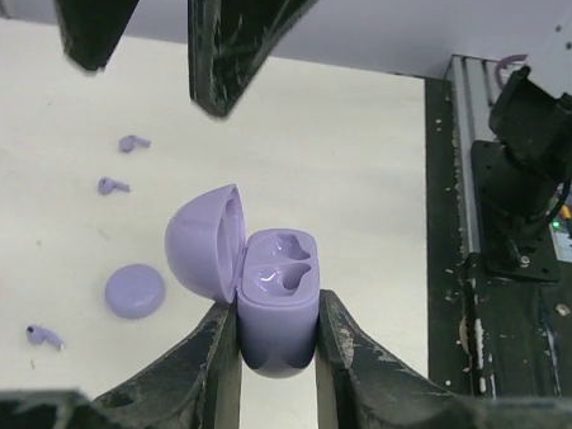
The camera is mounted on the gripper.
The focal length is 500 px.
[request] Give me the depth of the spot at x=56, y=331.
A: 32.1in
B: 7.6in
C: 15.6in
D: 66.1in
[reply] C: 15.6in
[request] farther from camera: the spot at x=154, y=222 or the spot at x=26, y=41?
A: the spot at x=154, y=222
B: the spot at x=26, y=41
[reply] B: the spot at x=26, y=41
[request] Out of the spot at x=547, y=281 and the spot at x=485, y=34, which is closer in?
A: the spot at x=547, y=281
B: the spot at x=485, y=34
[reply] A: the spot at x=547, y=281
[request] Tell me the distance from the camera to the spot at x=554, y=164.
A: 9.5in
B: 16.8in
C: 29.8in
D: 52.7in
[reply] B: 16.8in
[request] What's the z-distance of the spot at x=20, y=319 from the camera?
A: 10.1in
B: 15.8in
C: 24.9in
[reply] B: 15.8in
